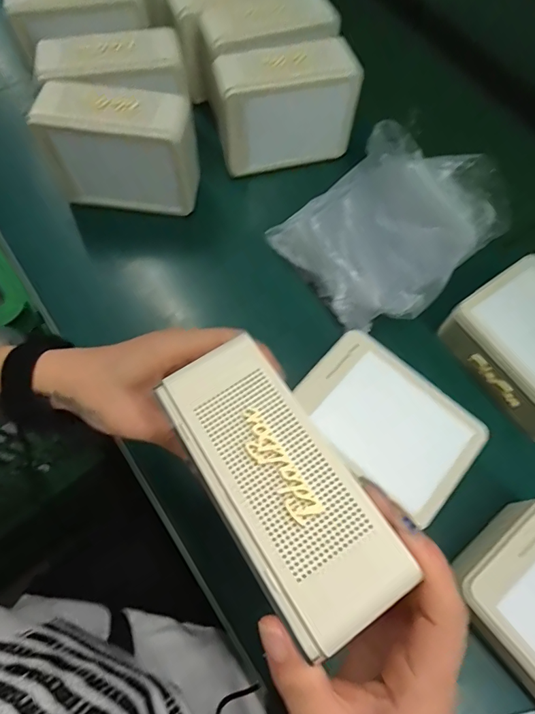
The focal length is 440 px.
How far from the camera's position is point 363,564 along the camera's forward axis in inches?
6.75

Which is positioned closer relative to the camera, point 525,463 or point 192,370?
point 192,370

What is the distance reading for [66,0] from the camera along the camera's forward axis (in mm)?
444

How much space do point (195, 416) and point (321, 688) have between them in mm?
121

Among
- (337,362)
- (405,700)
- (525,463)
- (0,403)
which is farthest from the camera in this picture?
(525,463)

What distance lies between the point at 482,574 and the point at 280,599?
0.692 ft

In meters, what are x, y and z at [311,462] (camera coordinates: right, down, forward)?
(0.019, 0.047, 0.194)

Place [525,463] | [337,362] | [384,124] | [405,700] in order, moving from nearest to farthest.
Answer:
[405,700] → [337,362] → [525,463] → [384,124]

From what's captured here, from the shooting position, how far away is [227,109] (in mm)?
421

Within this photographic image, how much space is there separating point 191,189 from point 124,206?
84 millimetres

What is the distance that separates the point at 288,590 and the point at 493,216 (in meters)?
0.430

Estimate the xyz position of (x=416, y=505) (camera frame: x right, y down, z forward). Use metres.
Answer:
(0.112, 0.111, 0.329)

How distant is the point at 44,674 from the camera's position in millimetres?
249

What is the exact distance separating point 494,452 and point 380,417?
0.141 m

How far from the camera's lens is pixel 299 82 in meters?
0.411

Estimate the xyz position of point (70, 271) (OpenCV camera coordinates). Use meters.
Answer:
(-0.231, -0.101, 0.521)

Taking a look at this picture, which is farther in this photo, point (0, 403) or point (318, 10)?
point (318, 10)

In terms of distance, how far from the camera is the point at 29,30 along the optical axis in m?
0.440

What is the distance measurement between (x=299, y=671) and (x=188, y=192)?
1.334 ft

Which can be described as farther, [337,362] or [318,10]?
[318,10]

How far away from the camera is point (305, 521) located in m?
0.182

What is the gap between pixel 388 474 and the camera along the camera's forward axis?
34.1 cm

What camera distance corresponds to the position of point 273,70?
0.413m
